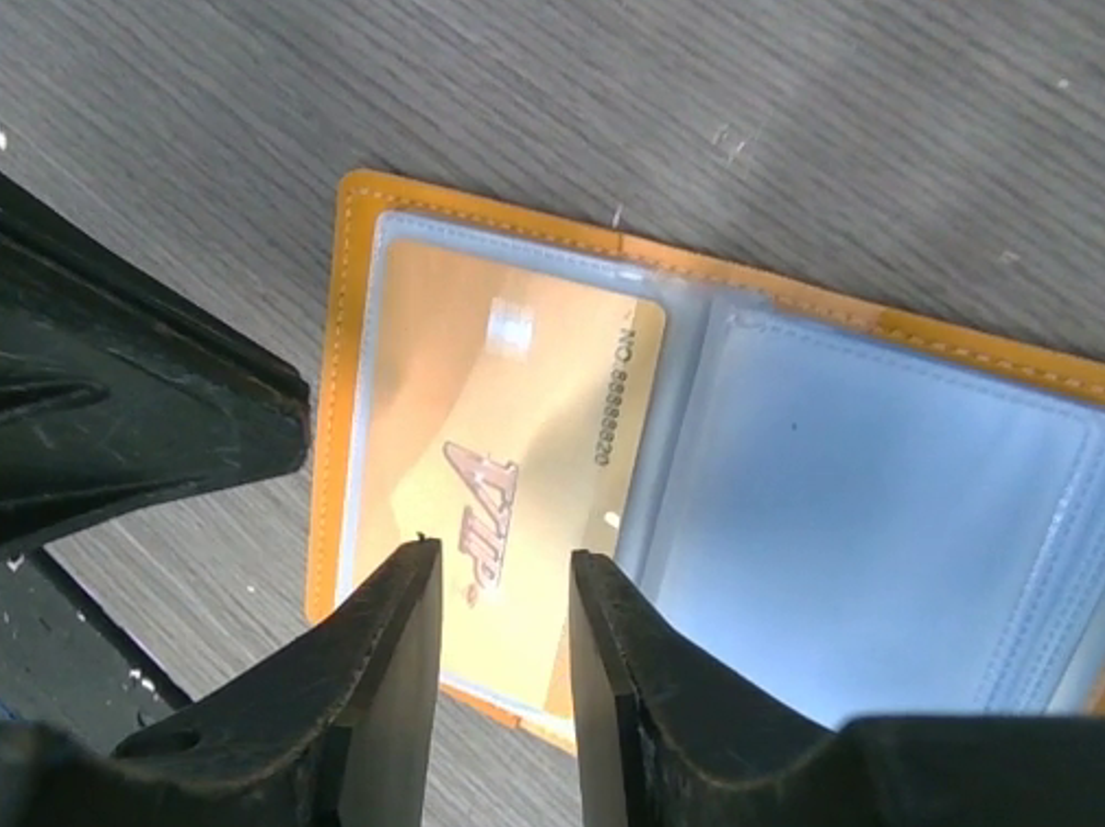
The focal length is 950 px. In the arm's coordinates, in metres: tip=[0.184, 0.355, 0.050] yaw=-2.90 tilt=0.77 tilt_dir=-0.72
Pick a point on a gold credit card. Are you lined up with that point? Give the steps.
Gold credit card: pixel (513, 375)
Where the gripper would land, going straight down: (571, 518)
Gap right in the image ~ -0.012 m
Gap up in the image ~ 0.026 m
Image right, in the arm's axes = (cos(yaw), sin(yaw)) = (cos(-2.90), sin(-2.90)) = (-0.971, -0.239)
Image up, in the arm's axes = (-sin(yaw), cos(yaw)) = (0.239, -0.971)
Move = gap right * image right + gap up * image up = -0.012 * (-0.971, -0.239) + 0.026 * (0.239, -0.971) = (0.018, -0.022) m
Goal = tip + move = (0.184, 0.355) + (0.018, -0.022) = (0.202, 0.333) m
Length of the move = sqrt(0.018**2 + (-0.022)**2) = 0.028 m
Lined up (within 0.02 m)? 0.028 >= 0.02, so no
